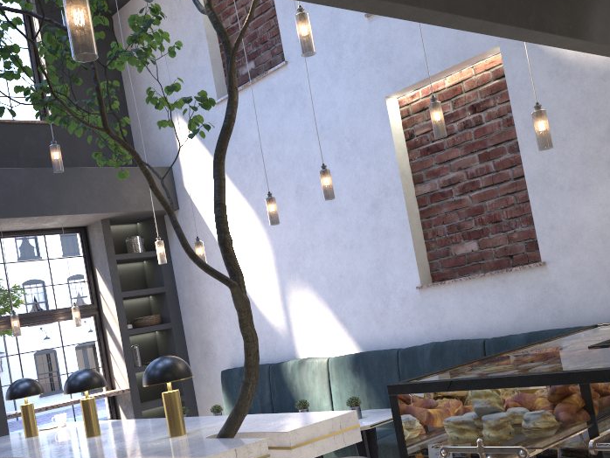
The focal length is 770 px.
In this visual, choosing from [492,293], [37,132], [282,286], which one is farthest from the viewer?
[37,132]

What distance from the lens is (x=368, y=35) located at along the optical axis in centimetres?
657

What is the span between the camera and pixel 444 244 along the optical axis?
6.27m

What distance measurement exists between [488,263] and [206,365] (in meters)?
3.99

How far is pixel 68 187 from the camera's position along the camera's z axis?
815 centimetres

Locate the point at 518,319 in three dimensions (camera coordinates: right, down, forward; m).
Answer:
(1.57, 0.66, 5.60)

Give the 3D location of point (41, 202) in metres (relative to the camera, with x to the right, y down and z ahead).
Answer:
(-2.65, -0.26, 7.92)

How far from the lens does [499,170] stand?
5.84 m

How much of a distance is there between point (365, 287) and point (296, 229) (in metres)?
1.03

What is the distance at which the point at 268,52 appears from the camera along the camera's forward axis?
780 centimetres

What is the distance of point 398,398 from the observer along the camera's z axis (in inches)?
86.5

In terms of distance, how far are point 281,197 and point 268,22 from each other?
1.74 metres

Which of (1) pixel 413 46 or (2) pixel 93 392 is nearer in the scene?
(1) pixel 413 46

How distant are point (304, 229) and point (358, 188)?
0.82 m

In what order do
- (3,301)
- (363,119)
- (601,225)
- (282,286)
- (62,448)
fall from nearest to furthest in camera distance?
(62,448) < (601,225) < (363,119) < (282,286) < (3,301)

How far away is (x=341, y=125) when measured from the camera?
688 cm

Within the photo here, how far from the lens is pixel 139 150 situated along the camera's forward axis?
31.3 feet

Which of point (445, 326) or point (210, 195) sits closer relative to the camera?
point (445, 326)

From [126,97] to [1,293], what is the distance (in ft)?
9.45

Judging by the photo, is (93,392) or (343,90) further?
(93,392)

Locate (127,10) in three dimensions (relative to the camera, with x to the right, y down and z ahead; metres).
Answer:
(-2.12, -2.60, 9.51)

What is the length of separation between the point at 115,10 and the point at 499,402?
8.76 m

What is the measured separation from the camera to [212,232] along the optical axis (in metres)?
8.48
